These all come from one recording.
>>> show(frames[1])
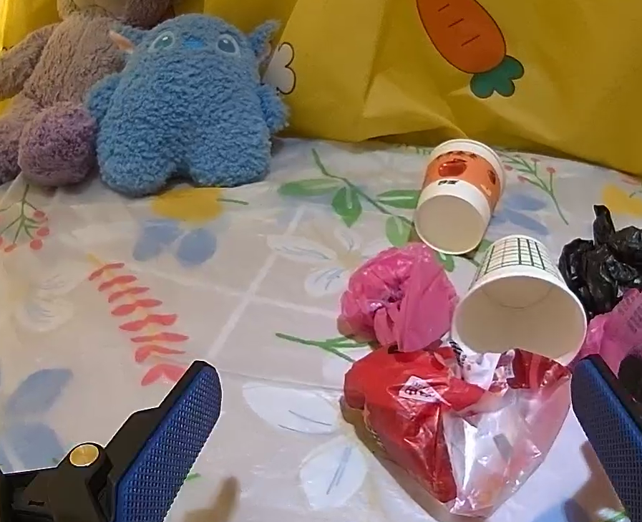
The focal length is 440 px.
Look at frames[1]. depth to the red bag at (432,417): 15.9 centimetres.
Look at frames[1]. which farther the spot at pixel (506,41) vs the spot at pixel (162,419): The spot at pixel (506,41).
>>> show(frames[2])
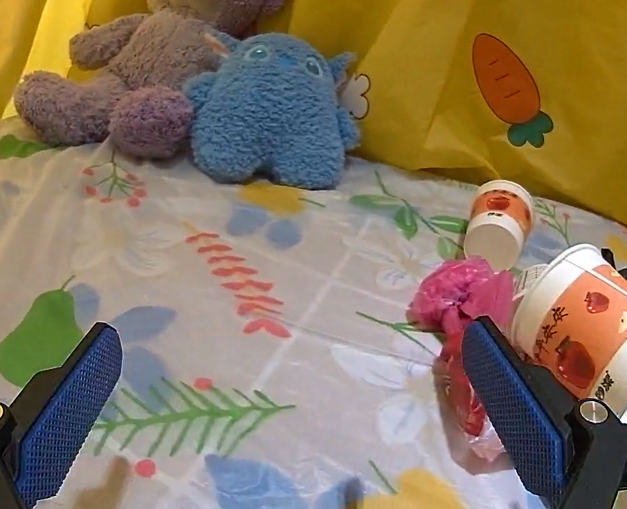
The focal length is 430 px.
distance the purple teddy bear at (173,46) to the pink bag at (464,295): 45.7 centimetres.
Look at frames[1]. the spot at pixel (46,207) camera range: 33.4 centimetres.
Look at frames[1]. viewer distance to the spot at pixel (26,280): 26.0 centimetres.
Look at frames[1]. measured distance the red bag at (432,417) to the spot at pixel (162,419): 10.9 centimetres.
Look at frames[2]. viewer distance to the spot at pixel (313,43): 50.0 centimetres.
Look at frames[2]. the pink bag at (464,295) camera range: 26.4 centimetres.
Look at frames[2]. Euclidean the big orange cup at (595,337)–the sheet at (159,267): 27.3 centimetres.
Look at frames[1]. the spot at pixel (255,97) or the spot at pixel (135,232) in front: The spot at pixel (135,232).
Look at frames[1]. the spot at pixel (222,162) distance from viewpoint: 37.7 centimetres.
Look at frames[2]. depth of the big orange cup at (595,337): 16.0 centimetres.
